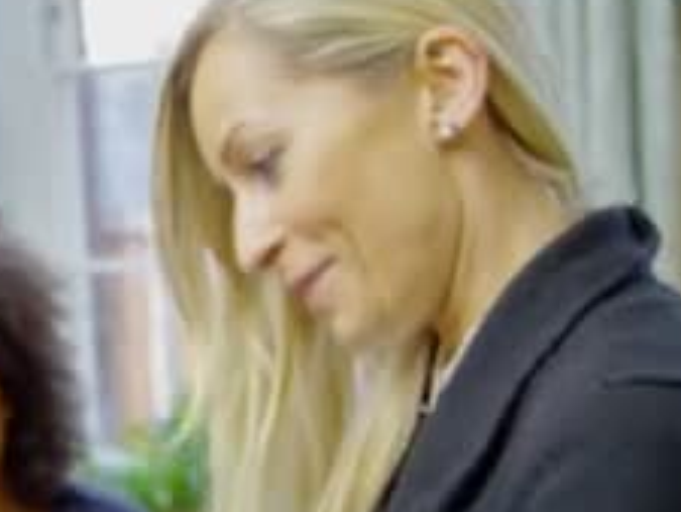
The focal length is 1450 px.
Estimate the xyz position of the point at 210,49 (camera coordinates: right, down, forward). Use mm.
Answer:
(-77, -121, 857)

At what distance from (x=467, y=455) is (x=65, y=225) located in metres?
2.18

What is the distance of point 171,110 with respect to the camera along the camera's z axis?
0.92m

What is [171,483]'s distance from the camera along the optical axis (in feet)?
7.43

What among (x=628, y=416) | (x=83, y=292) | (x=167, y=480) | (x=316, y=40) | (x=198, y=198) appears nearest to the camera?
(x=628, y=416)

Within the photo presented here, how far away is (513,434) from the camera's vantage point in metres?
0.72

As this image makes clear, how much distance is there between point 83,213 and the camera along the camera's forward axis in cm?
285

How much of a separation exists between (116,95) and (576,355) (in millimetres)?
2173

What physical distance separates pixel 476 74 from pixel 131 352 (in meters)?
2.10

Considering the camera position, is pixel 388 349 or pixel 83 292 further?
pixel 83 292

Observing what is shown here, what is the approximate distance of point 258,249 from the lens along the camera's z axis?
2.84 feet

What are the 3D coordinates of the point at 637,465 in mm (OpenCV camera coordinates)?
(126, 90, 640)

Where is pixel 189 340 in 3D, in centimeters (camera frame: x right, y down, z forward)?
(-11, 6, 104)

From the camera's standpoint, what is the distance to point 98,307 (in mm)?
2843

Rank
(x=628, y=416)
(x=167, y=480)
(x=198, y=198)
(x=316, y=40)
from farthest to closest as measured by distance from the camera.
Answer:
(x=167, y=480), (x=198, y=198), (x=316, y=40), (x=628, y=416)

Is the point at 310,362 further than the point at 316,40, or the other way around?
the point at 310,362

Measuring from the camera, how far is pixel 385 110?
789 millimetres

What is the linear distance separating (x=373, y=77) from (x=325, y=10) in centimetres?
4

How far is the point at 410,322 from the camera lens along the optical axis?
0.85 meters

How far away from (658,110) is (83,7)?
4.26 ft

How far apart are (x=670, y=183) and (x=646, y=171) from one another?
3 cm

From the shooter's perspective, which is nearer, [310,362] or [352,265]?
[352,265]

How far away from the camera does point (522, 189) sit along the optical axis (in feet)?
2.68
